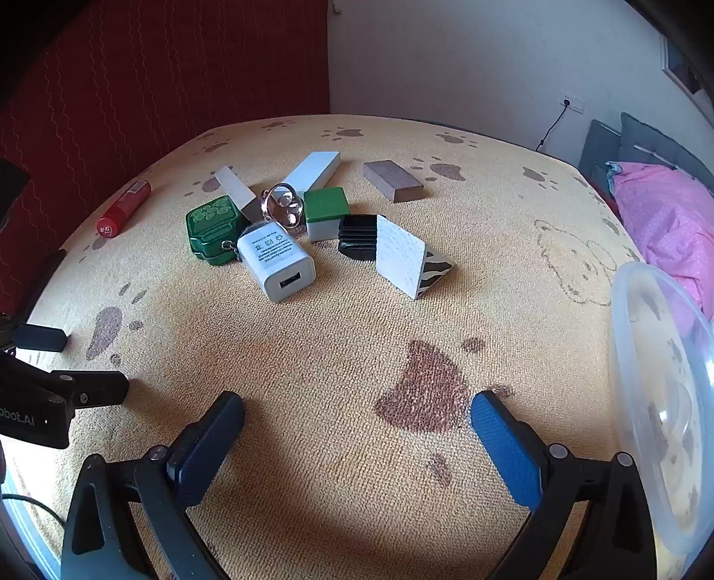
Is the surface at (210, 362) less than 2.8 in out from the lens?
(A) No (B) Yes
A
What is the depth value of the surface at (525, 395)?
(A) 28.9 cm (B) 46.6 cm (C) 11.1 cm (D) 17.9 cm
C
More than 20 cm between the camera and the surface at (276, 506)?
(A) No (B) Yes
A
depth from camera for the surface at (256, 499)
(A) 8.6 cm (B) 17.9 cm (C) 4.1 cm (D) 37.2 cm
A
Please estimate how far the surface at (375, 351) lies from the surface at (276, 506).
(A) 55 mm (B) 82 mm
B
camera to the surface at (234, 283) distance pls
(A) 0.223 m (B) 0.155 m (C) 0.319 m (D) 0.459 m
B
